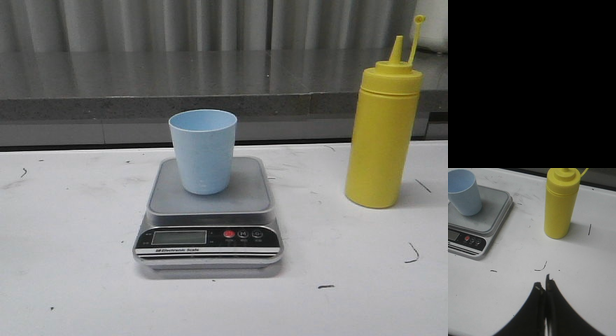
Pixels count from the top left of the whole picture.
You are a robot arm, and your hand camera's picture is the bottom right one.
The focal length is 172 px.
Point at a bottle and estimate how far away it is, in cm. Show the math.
Position in the image: (560, 206)
Opposite edges: (545, 195), (574, 204)
Apparent size = sqrt((574 - 545)^2 + (204 - 195)^2) = 30 px
True size: about 6.2 cm
Depth = focal length * true size / apparent size = 172 * 6.2 / 30 = 35.5 cm
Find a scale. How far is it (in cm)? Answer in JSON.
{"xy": [470, 227], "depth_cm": 40.8}
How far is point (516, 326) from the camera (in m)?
0.066
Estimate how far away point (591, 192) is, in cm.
53.0
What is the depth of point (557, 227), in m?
0.400
